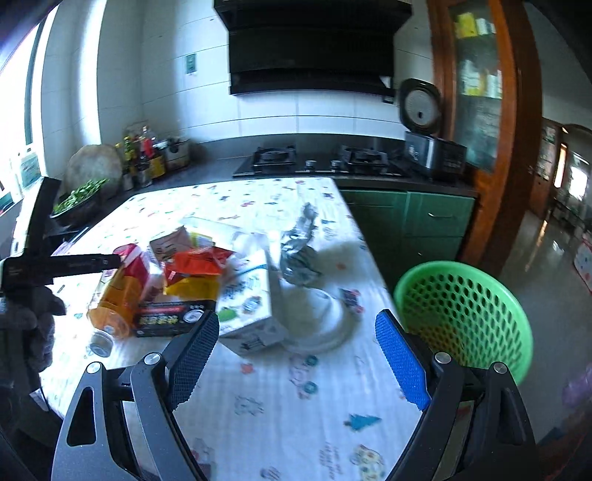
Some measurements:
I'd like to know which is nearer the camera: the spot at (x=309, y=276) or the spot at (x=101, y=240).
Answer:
spot at (x=309, y=276)
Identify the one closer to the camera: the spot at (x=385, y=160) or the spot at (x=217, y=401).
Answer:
spot at (x=217, y=401)
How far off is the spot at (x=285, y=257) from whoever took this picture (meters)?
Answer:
0.29
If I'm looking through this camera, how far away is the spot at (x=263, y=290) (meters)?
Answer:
0.22
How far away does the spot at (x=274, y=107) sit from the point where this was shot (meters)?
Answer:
1.08
